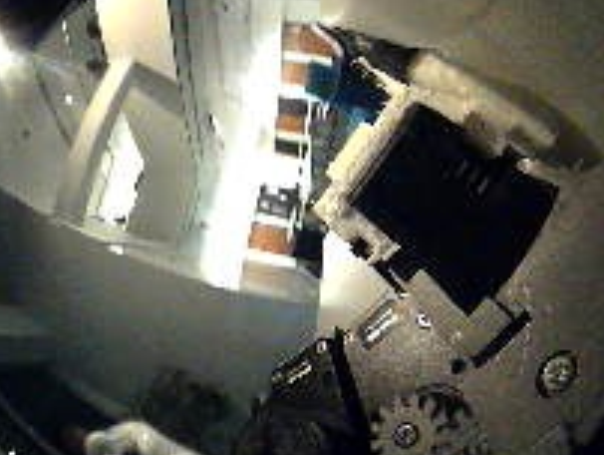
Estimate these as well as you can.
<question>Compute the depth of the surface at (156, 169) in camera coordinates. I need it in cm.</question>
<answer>The distance from the camera to the surface at (156, 169) is 392.1 cm.</answer>
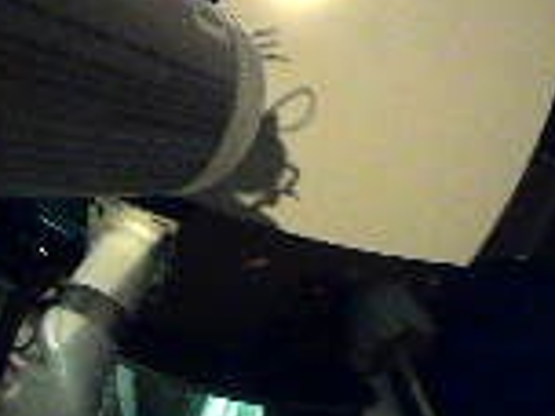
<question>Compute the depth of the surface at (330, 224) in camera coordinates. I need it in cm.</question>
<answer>The distance from the camera to the surface at (330, 224) is 36.3 cm.</answer>
